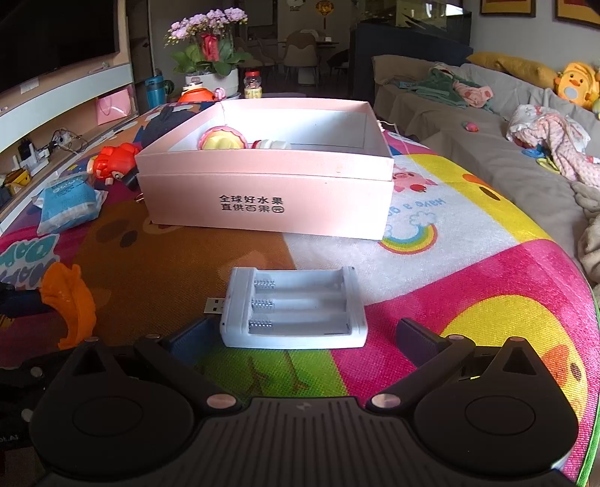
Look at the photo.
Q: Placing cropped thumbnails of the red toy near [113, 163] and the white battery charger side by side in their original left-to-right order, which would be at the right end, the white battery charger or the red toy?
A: the white battery charger
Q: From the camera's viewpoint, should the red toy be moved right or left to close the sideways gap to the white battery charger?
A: right
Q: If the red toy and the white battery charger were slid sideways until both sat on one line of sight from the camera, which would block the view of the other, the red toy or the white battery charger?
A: the white battery charger
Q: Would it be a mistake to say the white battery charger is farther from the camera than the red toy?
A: yes
